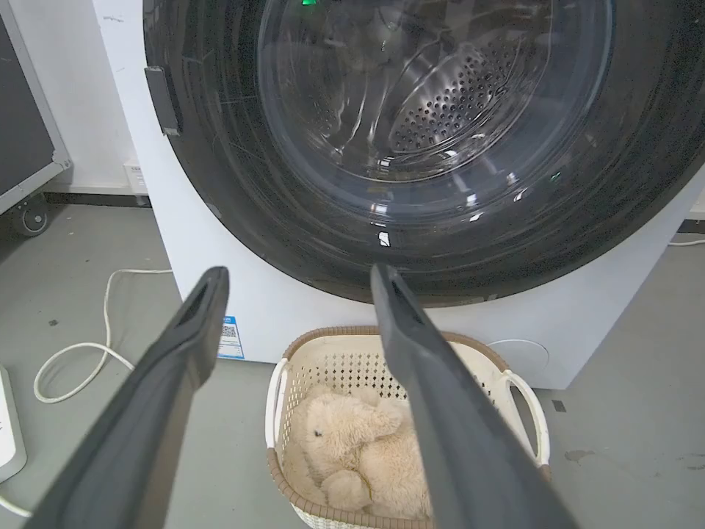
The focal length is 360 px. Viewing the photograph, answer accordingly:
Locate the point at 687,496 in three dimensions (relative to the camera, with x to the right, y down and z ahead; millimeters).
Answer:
(462, 320, 519)

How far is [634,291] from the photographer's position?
469 millimetres

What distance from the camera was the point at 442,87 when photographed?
0.370 meters

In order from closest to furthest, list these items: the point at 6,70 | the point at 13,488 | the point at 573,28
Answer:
the point at 573,28, the point at 13,488, the point at 6,70

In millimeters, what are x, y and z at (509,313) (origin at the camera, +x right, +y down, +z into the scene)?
(206, 65, 503)

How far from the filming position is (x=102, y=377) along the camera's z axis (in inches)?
23.67

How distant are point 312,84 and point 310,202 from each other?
0.401 ft

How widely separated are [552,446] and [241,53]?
66.7 cm

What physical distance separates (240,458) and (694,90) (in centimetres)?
64.3

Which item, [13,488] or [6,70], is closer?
[13,488]

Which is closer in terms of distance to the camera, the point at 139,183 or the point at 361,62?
the point at 361,62

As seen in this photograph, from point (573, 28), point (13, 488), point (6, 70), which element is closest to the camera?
point (573, 28)

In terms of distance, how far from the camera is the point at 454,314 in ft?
1.670

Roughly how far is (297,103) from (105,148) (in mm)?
907

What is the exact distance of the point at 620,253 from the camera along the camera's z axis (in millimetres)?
435

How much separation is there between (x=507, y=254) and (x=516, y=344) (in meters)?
0.207

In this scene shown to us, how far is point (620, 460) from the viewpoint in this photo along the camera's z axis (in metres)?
0.557

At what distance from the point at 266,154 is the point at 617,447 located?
0.655 m

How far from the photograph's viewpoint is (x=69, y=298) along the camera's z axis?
756 mm

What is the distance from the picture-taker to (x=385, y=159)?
416 millimetres

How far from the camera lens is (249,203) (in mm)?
376

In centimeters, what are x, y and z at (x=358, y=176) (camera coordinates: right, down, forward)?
(0.7, -10.4, 42.6)

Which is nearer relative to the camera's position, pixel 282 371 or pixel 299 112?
pixel 299 112
